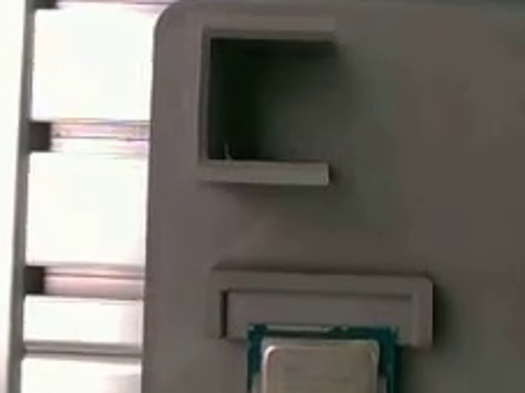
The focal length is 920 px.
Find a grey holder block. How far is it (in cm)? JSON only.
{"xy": [246, 297], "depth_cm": 23.3}
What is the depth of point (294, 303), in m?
0.233
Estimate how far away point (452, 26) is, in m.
0.244
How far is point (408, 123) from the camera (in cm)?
24.3
